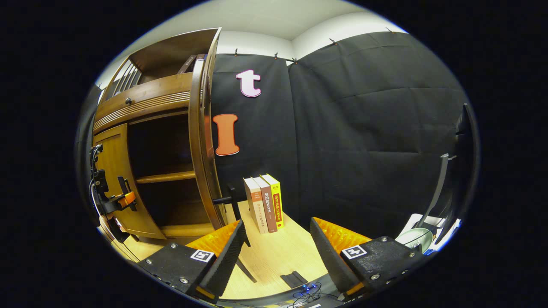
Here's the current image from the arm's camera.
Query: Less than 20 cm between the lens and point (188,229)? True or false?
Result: false
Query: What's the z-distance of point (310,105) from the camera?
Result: roughly 101.5 cm
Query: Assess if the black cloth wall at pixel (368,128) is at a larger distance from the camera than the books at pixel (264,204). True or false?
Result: true
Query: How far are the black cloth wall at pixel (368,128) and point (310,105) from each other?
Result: roughly 54.0 cm
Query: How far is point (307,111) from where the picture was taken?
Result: roughly 104.8 cm
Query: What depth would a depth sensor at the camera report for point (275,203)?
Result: roughly 55.0 cm
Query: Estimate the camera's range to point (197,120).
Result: roughly 12.2 cm
